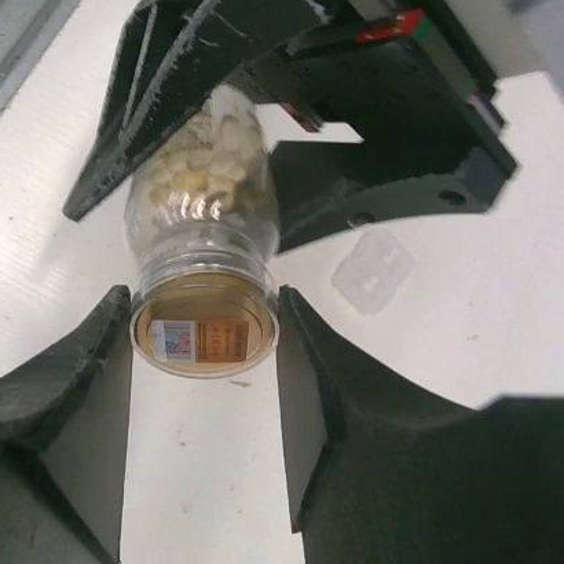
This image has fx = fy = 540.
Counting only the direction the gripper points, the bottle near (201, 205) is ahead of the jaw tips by 25mm.
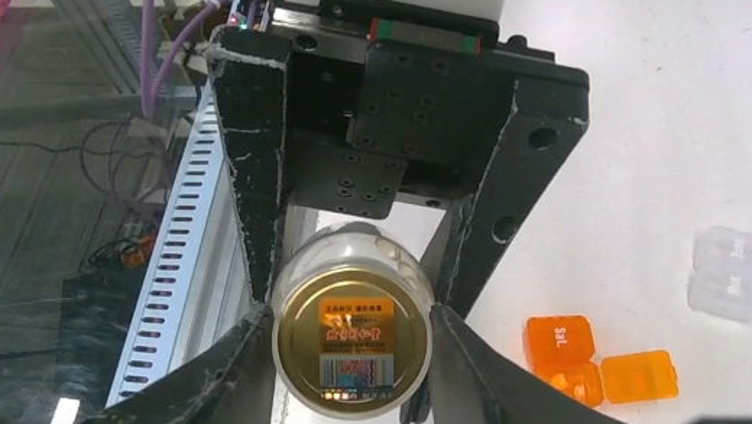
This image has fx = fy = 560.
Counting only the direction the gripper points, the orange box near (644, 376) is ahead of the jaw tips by 72mm.
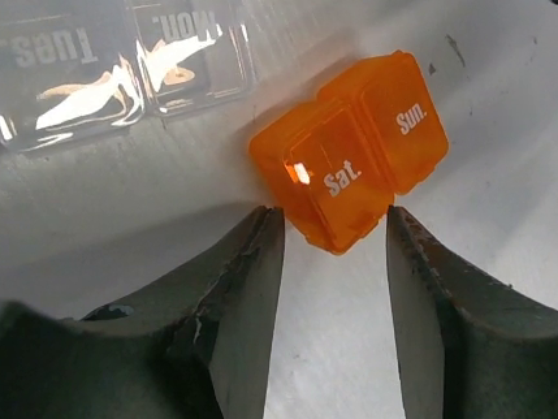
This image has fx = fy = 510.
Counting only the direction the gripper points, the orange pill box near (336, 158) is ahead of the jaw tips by 9mm.
